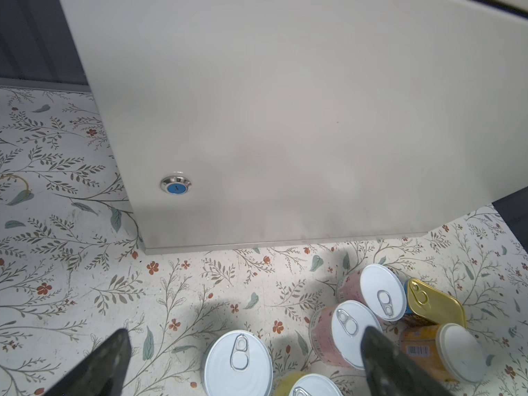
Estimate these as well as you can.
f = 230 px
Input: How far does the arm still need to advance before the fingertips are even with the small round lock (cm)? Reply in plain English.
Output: About 13 centimetres.
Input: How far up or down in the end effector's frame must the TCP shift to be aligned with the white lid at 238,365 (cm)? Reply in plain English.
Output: The TCP, moving up or down in the gripper's frame to center on the white lid at 238,365, needs to go 17 centimetres down.
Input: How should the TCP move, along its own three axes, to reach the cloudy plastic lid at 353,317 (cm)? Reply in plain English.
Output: Using the gripper's own axes, the move from the fingertips to the cloudy plastic lid at 353,317 is 15 centimetres to the right, 17 centimetres down and 15 centimetres forward.
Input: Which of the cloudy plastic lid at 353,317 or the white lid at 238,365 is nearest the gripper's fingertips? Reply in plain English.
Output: The white lid is the closer one.
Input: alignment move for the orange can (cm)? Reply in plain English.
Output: About 26 centimetres to the right and 21 centimetres down.
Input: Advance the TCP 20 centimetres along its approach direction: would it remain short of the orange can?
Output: Nope
